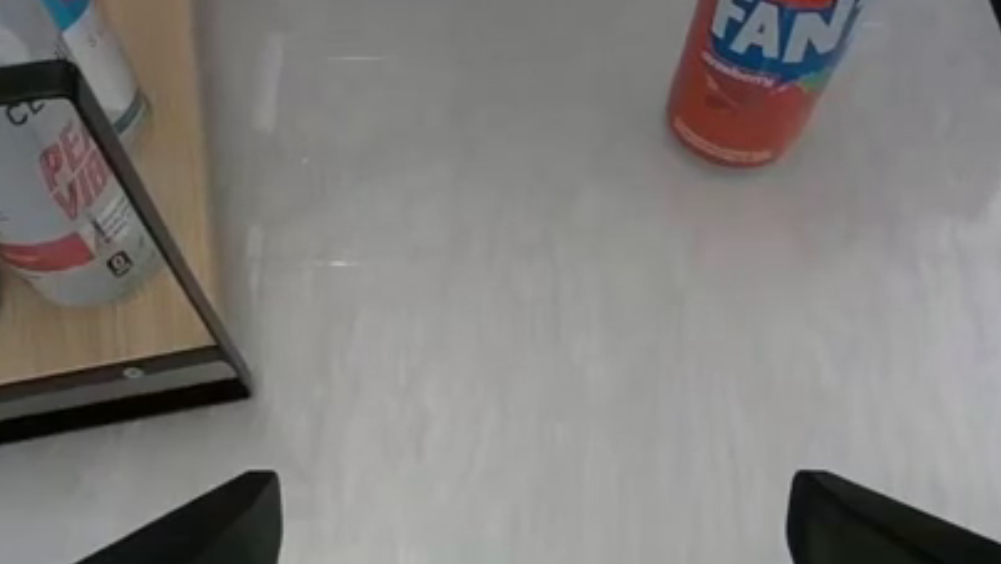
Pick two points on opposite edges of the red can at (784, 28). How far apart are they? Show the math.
Real size ≈ 6.1 cm
Opposite edges: (699, 0), (845, 48)
Apparent size = √((845 - 699)² + (48 - 0)²) = 154 px
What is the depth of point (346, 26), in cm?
42.9
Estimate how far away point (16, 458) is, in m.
0.327
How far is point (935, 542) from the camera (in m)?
0.081
